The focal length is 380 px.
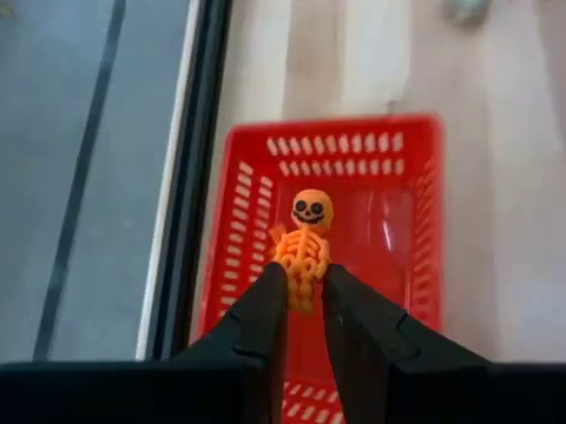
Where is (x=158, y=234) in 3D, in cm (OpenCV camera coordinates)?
(-9.0, 1.7, 27.2)

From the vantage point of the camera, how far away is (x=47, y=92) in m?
1.686

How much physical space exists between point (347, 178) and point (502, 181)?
0.086 m

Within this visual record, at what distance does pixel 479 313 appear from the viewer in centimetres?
20.4

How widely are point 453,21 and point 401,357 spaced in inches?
10.02

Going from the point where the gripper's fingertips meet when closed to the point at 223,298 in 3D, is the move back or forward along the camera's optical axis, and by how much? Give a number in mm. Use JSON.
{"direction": "forward", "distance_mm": 97}

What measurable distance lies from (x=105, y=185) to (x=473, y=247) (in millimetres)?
1461

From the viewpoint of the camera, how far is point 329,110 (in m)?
0.262

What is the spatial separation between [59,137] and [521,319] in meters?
1.797

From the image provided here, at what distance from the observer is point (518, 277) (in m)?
0.202

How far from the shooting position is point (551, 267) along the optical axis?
0.199 m

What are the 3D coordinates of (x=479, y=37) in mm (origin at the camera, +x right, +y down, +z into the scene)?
(122, -109, 241)

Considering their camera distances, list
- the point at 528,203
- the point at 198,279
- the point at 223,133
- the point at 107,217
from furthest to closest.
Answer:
the point at 107,217
the point at 223,133
the point at 198,279
the point at 528,203

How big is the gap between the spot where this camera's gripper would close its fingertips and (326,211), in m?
0.021

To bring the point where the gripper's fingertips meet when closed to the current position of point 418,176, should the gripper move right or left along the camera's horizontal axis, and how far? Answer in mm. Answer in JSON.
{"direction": "right", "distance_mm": 68}

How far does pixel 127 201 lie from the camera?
54.38 inches

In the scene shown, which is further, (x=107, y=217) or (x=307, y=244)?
(x=107, y=217)

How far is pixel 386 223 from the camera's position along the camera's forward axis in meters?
0.229

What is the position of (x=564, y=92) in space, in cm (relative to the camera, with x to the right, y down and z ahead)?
(15.7, -6.7, 21.7)

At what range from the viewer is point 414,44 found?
0.253m

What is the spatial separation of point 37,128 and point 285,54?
1.768 metres

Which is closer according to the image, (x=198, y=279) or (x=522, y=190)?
(x=522, y=190)

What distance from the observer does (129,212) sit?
1.369m

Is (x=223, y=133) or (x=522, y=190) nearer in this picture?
(x=522, y=190)

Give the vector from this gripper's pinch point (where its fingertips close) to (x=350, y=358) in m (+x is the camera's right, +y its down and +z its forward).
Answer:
(0.007, 0.010, -0.030)

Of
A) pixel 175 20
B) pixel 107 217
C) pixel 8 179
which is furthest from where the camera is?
pixel 8 179

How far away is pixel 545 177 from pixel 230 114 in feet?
0.672
